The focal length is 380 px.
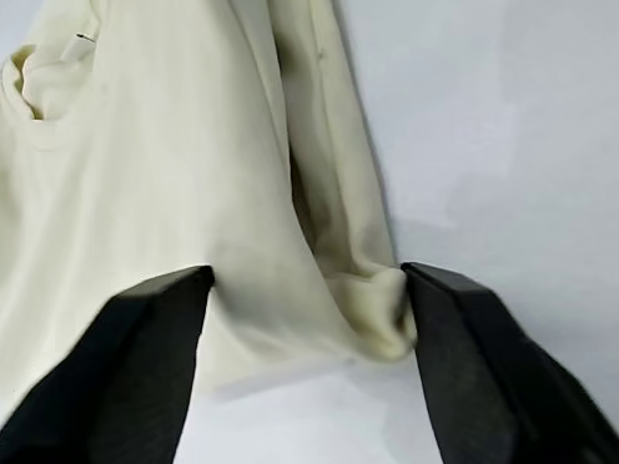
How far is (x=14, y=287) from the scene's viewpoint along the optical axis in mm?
237

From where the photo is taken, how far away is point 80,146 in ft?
0.674

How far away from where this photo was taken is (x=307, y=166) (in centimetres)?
11.1

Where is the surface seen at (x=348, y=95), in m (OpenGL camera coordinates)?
(0.012, 0.040, -0.116)

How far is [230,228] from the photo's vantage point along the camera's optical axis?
0.334 feet

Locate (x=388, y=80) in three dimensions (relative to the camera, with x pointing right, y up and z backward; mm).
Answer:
(25, 46, -120)

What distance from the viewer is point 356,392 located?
111 mm

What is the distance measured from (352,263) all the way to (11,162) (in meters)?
0.249

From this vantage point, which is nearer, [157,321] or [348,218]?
[157,321]

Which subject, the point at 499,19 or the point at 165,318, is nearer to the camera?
the point at 165,318

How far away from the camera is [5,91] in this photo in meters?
0.244

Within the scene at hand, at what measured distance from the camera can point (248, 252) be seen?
0.320 feet

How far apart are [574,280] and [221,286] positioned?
0.087m

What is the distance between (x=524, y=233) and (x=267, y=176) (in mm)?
67

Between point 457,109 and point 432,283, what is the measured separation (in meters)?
0.058

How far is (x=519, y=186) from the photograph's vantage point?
0.311 feet

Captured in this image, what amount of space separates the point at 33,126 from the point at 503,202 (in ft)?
0.821

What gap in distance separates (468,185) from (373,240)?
30 millimetres

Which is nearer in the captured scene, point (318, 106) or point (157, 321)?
point (157, 321)

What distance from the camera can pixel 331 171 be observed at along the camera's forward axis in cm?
10.8

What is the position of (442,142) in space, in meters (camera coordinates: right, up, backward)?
(0.038, 0.025, -0.108)
